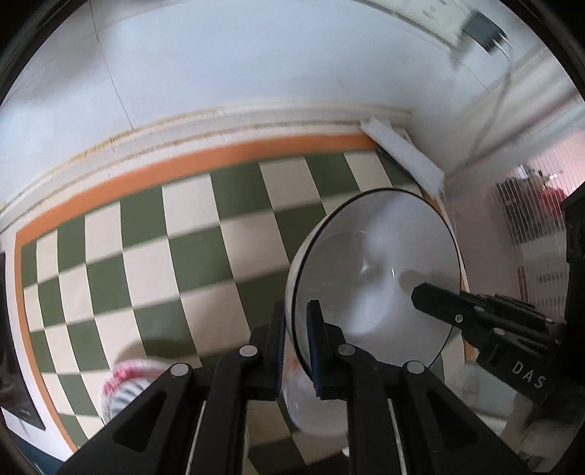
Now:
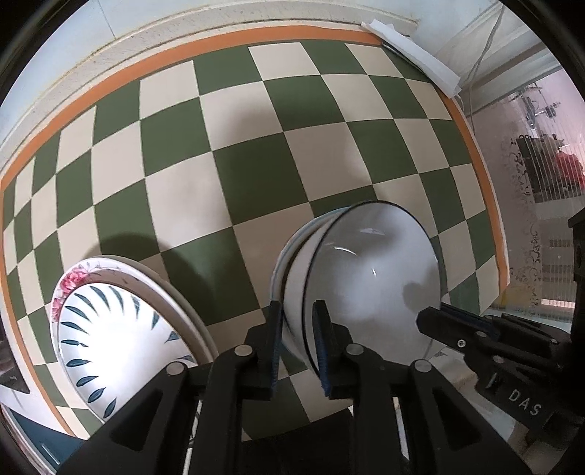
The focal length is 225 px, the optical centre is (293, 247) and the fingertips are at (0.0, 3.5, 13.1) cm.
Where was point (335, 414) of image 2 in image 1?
[329, 458]
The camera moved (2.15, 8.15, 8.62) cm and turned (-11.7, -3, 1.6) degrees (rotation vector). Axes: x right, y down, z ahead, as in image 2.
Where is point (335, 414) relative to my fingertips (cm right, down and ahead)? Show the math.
In image 1: (329, 458)
Lens distortion: too large to triangulate
Depth by eye ≈ 21.2 cm
Right of the camera ≈ 5.0 cm
Down from the camera ≈ 20.1 cm
From the fingertips = (right, down, depth) - fingertips = (5.0, 20.1, 21.2) - (0.0, 3.5, 13.1) = (5.0, 16.6, 8.1) cm
If I closed now, would that point be between the fingertips? no
